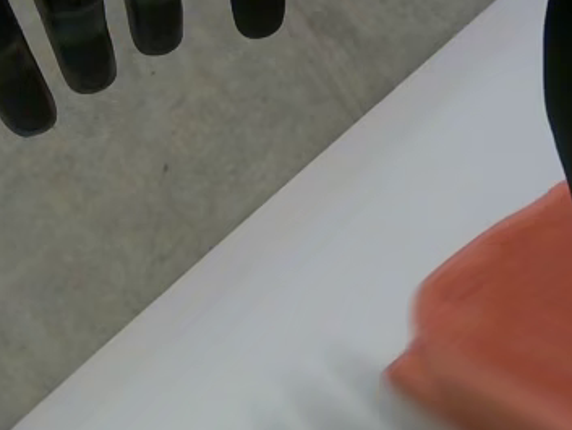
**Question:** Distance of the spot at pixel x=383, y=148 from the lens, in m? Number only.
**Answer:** 0.595

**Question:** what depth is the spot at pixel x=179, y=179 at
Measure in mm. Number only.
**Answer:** 689

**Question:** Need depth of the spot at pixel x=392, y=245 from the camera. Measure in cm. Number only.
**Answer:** 41.5

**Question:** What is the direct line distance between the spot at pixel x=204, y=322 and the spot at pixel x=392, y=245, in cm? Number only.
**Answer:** 19.1

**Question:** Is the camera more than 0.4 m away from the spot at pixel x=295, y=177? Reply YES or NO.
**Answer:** YES

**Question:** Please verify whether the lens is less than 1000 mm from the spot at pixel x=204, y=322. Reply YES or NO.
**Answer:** YES

